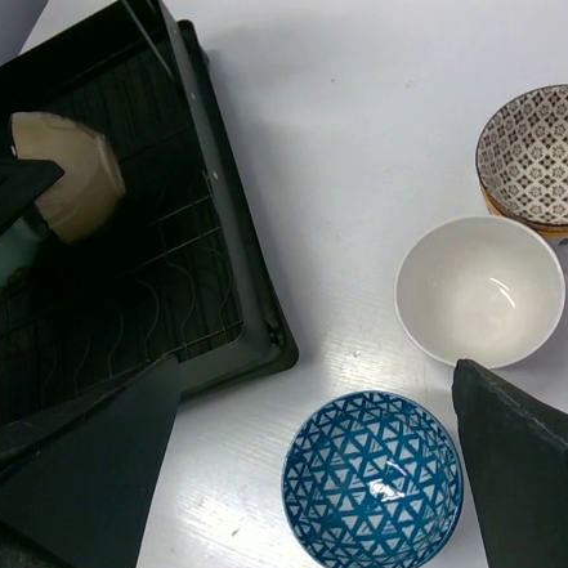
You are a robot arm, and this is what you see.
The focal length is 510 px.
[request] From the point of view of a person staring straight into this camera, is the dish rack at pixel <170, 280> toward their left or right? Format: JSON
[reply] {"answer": "right"}
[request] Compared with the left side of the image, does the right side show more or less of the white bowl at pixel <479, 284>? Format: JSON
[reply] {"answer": "more"}
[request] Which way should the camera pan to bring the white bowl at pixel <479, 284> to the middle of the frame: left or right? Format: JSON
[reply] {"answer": "right"}
